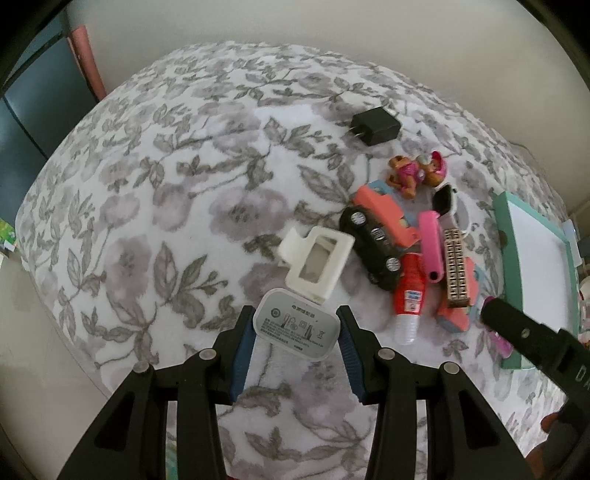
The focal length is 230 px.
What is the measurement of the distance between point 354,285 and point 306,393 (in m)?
0.095

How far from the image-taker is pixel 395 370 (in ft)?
0.209

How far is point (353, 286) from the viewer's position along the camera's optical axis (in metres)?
0.181

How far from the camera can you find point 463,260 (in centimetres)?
16.3

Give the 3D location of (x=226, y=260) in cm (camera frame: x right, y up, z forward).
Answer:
(-5.7, -0.5, 18.4)

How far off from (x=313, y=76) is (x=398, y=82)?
0.179 m

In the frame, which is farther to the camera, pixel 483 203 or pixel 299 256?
pixel 483 203

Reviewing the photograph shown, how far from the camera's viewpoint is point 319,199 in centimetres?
20.9

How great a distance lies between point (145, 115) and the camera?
26.3 cm

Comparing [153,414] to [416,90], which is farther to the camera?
[416,90]

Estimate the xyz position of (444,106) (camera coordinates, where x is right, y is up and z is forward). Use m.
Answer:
(0.303, 0.297, 0.308)

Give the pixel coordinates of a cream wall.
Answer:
(295, 22)

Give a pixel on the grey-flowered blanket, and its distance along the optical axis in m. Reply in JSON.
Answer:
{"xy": [166, 177], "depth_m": 0.214}

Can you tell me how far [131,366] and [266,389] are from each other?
4.87 inches

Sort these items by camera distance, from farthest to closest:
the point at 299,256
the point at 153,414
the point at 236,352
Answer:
the point at 299,256 → the point at 236,352 → the point at 153,414

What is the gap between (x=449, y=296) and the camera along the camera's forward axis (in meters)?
0.153

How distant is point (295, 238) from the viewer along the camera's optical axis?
0.164m

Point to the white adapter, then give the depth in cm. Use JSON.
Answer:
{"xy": [297, 329], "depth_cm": 10.3}

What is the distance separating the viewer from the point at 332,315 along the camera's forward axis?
106 mm

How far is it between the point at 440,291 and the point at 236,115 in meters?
0.302
